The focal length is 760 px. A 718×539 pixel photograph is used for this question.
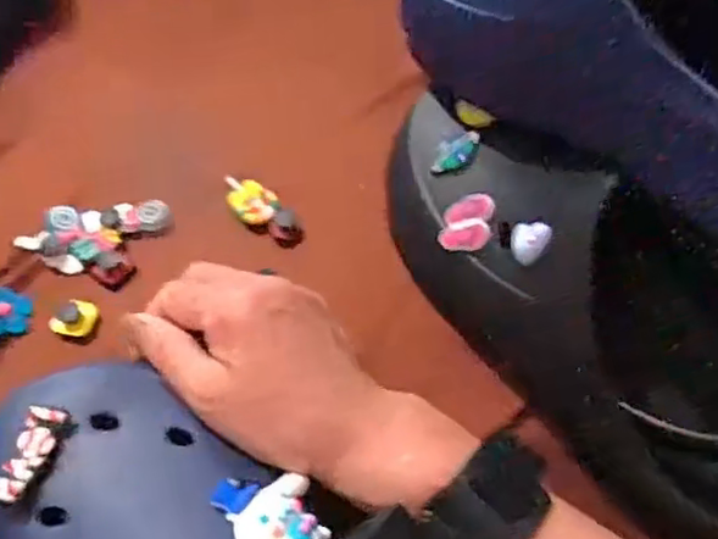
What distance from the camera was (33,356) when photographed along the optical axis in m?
0.388

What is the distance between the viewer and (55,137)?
454 millimetres

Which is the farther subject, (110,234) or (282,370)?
(110,234)

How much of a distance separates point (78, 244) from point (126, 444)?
13.8cm

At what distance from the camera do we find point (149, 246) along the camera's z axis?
41.5cm

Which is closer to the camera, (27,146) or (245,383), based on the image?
(245,383)

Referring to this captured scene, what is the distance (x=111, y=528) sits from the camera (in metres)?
0.284

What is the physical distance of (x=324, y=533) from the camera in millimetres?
285

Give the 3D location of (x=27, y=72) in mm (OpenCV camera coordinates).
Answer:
(-200, -119, 477)

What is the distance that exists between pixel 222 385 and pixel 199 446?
27mm

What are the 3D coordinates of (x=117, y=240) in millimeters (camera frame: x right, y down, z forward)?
(-126, -15, 408)

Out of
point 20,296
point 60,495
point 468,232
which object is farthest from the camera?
point 20,296

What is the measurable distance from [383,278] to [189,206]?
11.7 cm

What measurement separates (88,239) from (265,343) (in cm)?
15.0

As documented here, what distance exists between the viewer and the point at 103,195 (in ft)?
1.421

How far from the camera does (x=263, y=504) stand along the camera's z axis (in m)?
0.286

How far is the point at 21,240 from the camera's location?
1.355ft

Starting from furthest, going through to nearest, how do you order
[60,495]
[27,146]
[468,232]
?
[27,146], [468,232], [60,495]

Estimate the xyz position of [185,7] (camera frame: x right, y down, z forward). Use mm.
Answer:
(-115, -174, 516)

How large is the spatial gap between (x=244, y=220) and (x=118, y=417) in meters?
0.137

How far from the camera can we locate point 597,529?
298mm

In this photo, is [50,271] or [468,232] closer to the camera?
[468,232]

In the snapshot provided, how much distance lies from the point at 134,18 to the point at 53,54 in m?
0.057
